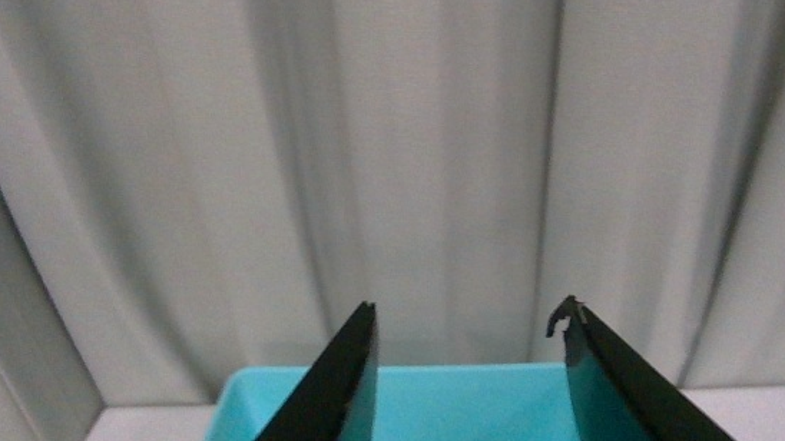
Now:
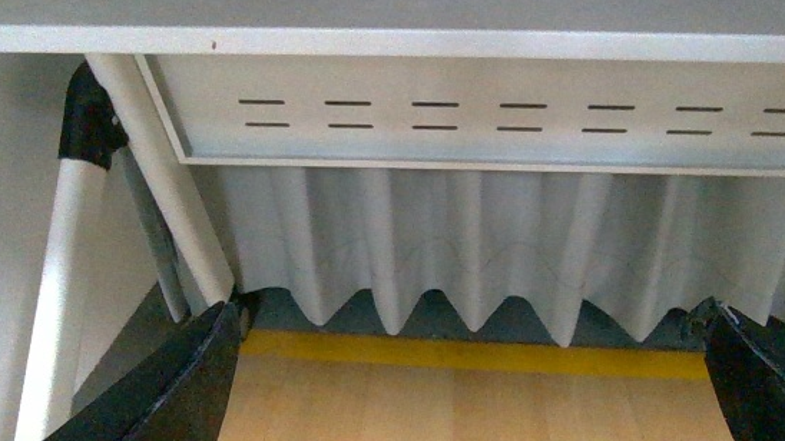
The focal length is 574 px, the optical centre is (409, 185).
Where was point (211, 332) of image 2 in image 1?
on the gripper
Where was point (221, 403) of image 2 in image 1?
on the gripper
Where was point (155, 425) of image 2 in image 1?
on the gripper
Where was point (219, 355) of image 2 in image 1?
on the gripper
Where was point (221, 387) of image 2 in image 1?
on the gripper
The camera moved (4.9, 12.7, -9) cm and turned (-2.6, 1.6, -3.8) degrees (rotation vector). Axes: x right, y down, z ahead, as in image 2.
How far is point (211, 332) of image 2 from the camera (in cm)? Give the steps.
In image 1: it moves with the camera, so can't triangulate
Estimated depth ≈ 8.8 cm
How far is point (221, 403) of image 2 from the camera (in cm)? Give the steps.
In image 1: it moves with the camera, so can't triangulate
Estimated depth ≈ 9.2 cm
